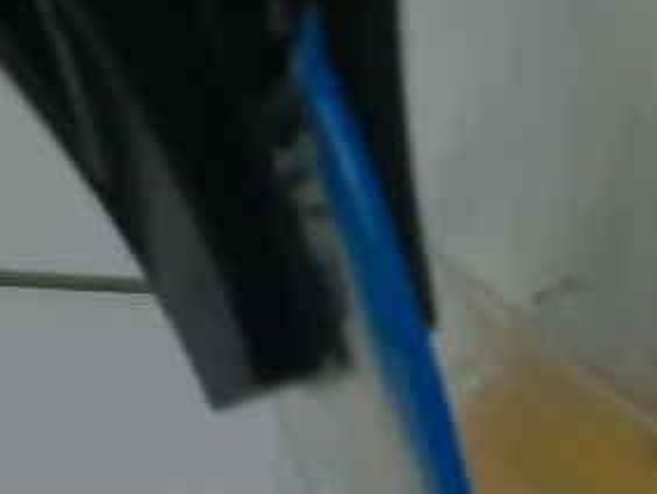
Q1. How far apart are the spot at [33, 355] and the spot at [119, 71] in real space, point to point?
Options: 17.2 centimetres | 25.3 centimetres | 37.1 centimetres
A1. 37.1 centimetres

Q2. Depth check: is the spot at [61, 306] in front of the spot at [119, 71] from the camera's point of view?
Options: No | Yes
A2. No

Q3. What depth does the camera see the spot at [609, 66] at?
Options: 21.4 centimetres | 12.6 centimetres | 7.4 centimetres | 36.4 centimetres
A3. 36.4 centimetres

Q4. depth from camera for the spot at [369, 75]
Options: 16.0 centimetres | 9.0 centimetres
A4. 16.0 centimetres

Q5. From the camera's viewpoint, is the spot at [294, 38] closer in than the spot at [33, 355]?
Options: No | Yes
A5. Yes

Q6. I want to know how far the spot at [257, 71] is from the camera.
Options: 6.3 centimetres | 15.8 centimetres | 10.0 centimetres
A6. 15.8 centimetres

